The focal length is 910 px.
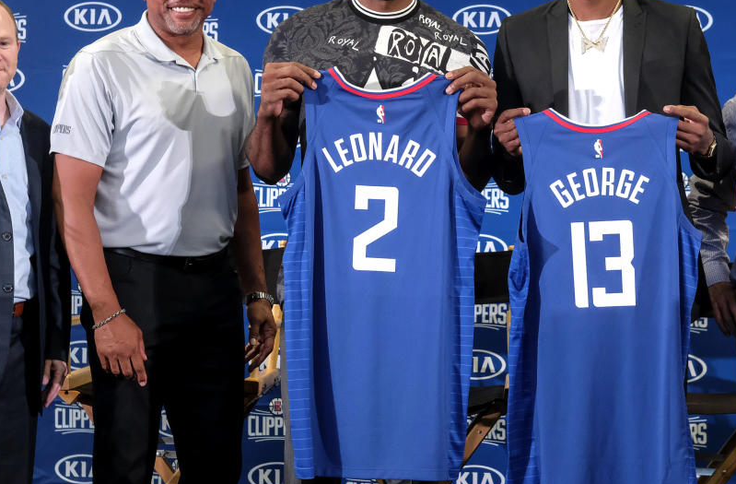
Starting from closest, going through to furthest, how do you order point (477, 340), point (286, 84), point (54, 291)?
point (286, 84)
point (54, 291)
point (477, 340)

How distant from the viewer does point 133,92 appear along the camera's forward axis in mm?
2738

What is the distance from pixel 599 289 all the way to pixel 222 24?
2.63m

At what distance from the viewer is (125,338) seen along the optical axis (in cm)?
262

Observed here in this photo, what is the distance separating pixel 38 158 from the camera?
9.25 ft

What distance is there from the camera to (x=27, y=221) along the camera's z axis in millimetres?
2765

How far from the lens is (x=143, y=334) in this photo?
106 inches

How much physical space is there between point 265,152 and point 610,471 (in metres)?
1.28

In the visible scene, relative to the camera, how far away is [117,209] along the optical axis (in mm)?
2746

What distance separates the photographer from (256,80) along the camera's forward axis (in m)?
4.38

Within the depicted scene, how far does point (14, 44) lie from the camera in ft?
9.21

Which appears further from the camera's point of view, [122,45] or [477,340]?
[477,340]

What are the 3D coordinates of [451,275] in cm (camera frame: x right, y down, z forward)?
(22, 9, 240)

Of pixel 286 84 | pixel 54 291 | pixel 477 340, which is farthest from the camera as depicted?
pixel 477 340

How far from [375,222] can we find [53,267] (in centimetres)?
107

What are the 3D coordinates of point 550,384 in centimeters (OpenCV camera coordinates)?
(49, 39, 244)

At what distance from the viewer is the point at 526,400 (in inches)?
98.0

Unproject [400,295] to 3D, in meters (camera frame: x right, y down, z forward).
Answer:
(0.09, 0.14, 2.40)

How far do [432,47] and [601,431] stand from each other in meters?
1.16

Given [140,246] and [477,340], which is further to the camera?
[477,340]

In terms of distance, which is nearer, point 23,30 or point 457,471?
point 457,471

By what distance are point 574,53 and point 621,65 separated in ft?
0.48

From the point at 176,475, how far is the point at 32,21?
230cm
